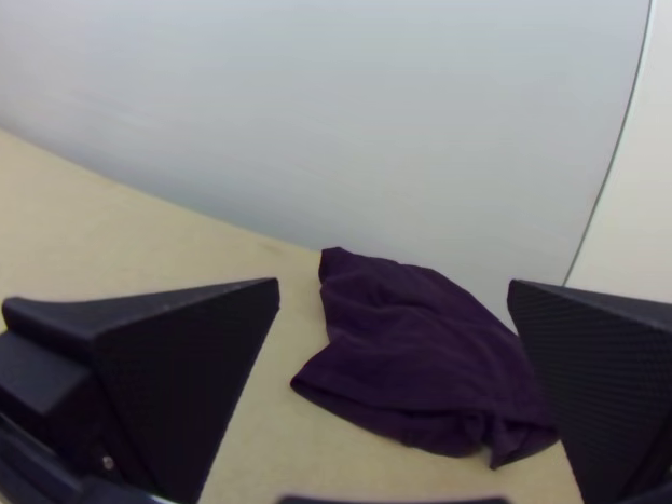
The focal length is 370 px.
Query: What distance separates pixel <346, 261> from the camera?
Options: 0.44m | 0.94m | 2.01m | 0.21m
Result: 0.44m
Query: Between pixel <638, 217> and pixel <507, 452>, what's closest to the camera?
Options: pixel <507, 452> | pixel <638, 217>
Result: pixel <507, 452>
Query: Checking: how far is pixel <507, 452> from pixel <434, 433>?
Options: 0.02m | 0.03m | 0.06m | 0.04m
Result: 0.06m
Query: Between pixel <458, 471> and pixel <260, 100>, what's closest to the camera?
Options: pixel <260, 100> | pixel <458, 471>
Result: pixel <458, 471>
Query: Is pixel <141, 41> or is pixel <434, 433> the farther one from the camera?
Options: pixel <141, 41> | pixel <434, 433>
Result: pixel <141, 41>
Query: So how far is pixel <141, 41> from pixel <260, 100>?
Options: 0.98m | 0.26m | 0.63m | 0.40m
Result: 0.26m
